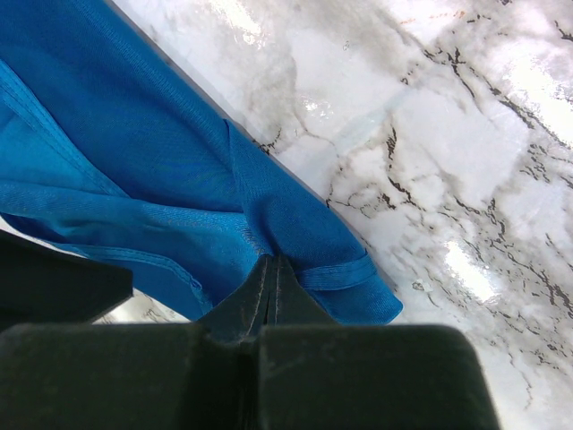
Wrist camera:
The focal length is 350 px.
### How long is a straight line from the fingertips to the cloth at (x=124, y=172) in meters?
around 0.079 m

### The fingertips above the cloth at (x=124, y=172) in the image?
no

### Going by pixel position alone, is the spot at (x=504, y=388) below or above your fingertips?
below

